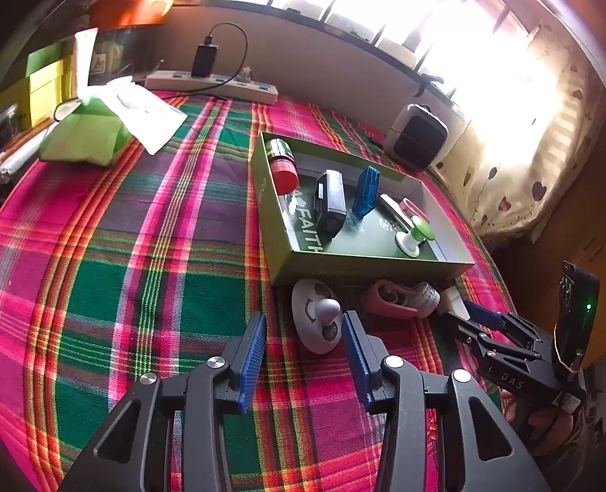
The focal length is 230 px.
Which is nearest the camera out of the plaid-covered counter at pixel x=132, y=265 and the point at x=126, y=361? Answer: The nearer one is the point at x=126, y=361.
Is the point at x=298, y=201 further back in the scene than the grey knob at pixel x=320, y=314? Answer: yep
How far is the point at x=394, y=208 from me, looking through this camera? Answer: Close to 256 mm.
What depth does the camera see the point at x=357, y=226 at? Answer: I'd say 221 mm.
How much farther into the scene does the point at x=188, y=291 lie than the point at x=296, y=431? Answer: It's 24 mm farther away.
